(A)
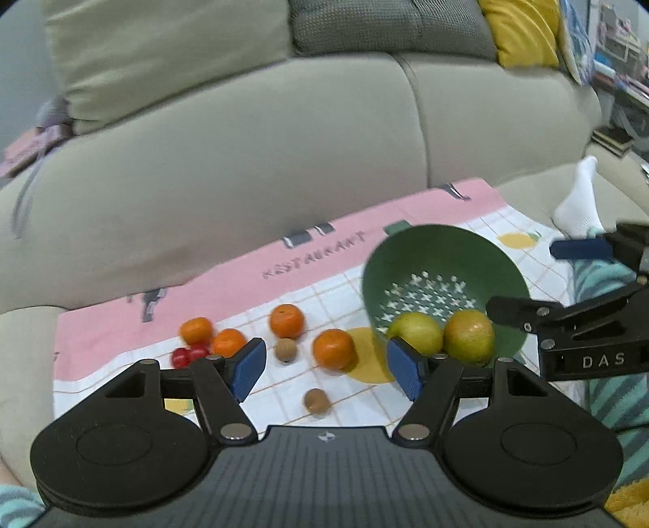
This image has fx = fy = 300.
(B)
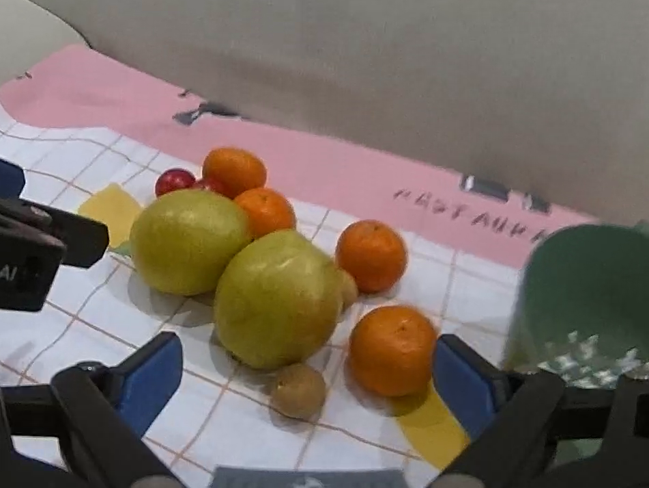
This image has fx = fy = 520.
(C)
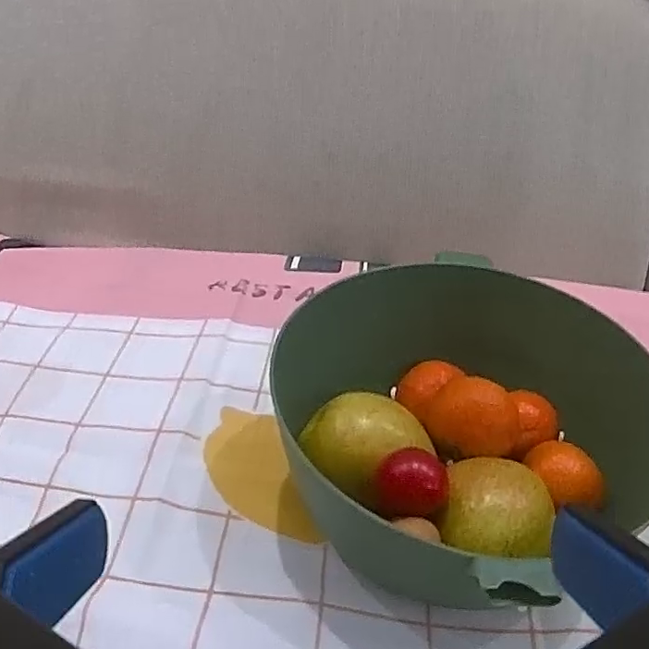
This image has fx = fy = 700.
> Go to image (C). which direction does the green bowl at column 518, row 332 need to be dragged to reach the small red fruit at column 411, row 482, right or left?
Left
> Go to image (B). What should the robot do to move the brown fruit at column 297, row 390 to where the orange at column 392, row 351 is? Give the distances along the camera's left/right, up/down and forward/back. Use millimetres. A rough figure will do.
Right: 45mm, then up: 16mm, then forward: 8mm
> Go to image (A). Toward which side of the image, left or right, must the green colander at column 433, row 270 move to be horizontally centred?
Left
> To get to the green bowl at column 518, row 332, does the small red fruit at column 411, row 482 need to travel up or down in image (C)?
Up
